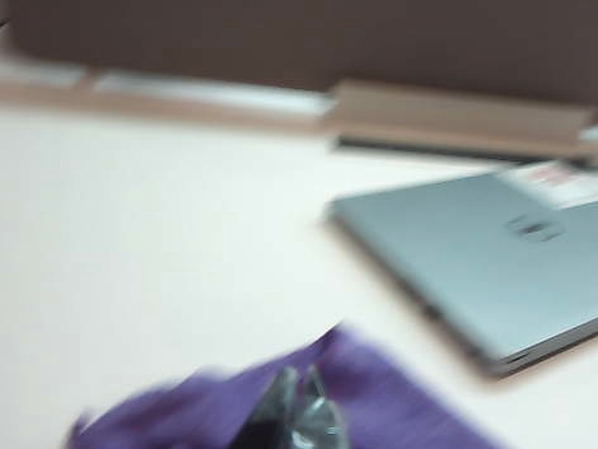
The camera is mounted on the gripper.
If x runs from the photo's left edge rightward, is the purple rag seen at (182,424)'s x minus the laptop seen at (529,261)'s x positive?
no
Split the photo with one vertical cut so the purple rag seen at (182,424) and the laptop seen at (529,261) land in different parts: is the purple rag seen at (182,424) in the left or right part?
left
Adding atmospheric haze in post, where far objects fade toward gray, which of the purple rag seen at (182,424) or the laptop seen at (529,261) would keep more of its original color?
the purple rag
